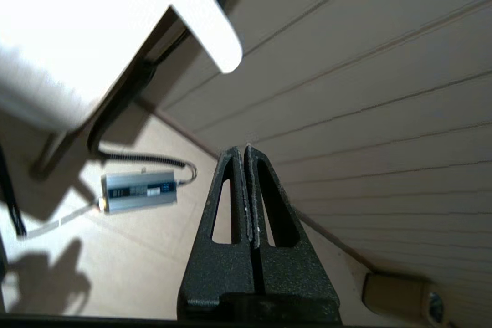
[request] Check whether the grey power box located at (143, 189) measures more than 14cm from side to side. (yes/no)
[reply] No.
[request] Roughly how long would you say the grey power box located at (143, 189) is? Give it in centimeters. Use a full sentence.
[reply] The real-world length of the grey power box located at (143, 189) comes to approximately 24.7cm.
